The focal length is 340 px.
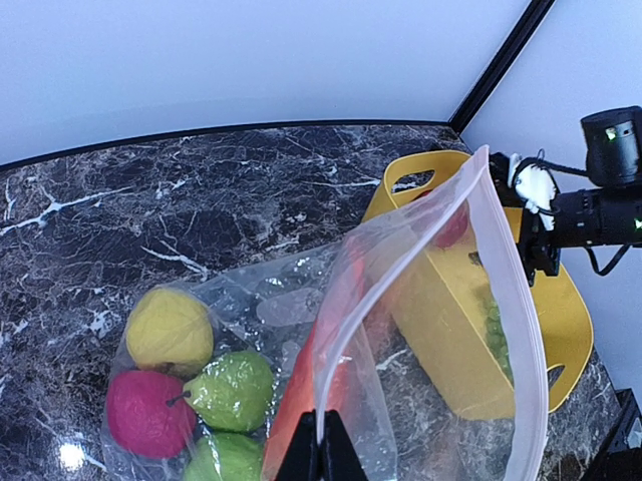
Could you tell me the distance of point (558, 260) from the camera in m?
0.31

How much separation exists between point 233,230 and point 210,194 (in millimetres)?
59

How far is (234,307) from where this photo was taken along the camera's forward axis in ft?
1.10

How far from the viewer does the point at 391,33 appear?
0.47 meters

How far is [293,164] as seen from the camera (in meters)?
0.48

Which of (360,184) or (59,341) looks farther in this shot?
(360,184)

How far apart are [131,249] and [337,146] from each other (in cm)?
34.1

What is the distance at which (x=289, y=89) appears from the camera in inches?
19.67

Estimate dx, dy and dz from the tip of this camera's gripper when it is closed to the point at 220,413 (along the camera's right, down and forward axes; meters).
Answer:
(-0.071, 0.073, 0.136)

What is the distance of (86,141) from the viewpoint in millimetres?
402

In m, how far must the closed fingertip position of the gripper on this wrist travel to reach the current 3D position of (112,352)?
0.27

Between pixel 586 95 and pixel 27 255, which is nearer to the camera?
pixel 27 255

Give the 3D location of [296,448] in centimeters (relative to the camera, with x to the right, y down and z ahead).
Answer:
(-0.4, 4.8, 7.0)

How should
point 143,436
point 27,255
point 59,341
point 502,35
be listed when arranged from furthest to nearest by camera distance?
point 502,35
point 27,255
point 59,341
point 143,436

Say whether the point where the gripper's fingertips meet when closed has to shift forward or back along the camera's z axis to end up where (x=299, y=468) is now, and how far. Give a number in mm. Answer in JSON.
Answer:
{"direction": "back", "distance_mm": 30}

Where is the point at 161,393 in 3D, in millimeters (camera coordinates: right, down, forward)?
(-112, 112, 220)

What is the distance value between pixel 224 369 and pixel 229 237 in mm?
170

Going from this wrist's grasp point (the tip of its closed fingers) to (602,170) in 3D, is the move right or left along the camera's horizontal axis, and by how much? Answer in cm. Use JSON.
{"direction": "right", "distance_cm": 25.3}

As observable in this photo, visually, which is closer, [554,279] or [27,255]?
[27,255]

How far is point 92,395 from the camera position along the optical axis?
0.25 m

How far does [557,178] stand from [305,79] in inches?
20.44

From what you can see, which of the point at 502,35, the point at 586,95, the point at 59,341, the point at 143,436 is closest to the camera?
the point at 143,436

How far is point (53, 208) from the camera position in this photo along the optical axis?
1.073ft

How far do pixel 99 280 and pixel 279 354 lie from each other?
0.20 meters

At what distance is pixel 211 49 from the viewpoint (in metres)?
0.39

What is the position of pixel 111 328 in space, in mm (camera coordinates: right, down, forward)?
(-193, 83, 286)

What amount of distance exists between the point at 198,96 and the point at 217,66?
0.175 feet
